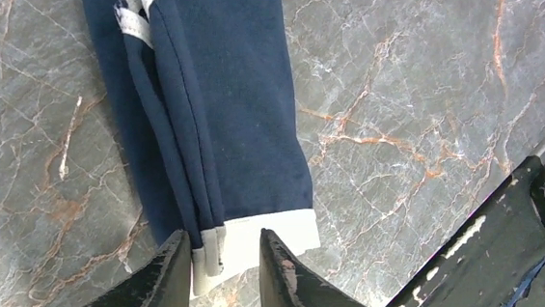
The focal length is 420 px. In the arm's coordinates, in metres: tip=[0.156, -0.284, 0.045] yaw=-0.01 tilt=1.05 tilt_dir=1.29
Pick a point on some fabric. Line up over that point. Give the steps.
Fabric: at (184, 10)
Where the gripper would land: (205, 239)
Offset right in the image: about -0.008 m
Offset up in the image: about 0.096 m
Image right, in the arm's axes = (cos(yaw), sin(yaw)) = (cos(-0.01), sin(-0.01)) = (1.000, -0.010)
Image up, in the arm's axes = (-sin(yaw), cos(yaw)) = (0.010, 1.000)
Move = offset right * image right + offset up * image up = -0.008 * (1.000, -0.010) + 0.096 * (0.010, 1.000) = (-0.007, 0.096) m
Target = tip + move = (0.156, -0.284) + (-0.007, 0.096) = (0.149, -0.188) m
Length of the move = sqrt((-0.007)^2 + 0.096^2) = 0.096 m
Lined up before moving (within 0.02 m)? 0.096 >= 0.02, so no
